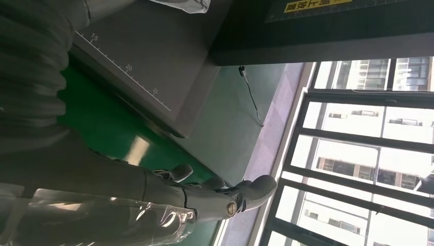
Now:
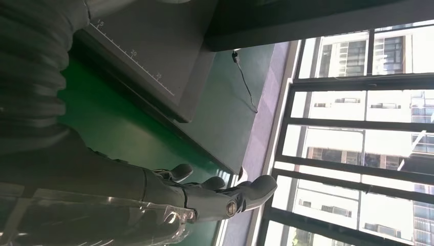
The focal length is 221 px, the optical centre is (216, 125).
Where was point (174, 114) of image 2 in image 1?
[170, 129]
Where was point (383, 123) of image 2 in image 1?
[400, 141]
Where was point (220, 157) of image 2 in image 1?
[220, 172]
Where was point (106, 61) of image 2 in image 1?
[98, 75]
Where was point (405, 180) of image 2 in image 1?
[420, 204]
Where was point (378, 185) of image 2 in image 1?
[390, 207]
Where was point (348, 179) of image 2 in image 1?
[358, 197]
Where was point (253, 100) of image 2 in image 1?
[259, 114]
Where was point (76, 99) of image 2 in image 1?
[68, 110]
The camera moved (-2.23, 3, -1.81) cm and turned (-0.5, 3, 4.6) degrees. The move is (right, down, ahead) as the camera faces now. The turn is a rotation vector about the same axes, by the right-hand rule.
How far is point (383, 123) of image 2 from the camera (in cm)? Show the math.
Same point in image 1: (400, 141)
Lens distortion: small
With the camera's turn undone = (400, 141) rotated by (0.5, -3, -4.6) degrees = (382, 125)
Disparity in y = 125 - 123 = 2 px, too small to triangulate
Estimated depth ≈ 296.3 cm
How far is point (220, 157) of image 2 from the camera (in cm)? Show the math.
Same point in image 1: (220, 172)
Lens distortion: small
With the camera's turn undone = (220, 172) rotated by (0.5, -3, -4.6) degrees = (212, 170)
Disparity in y = 170 - 157 = 13 px
Pixels from centre = 170 - 125 = 45 px
Depth = (focal length · move down - pixels from centre · move ahead) / disparity = (221 · 3 - 45 · (-1.81)) / 13 = (663 - (-81.45)) / 13 = 744.45 / 13 = 57.3 cm
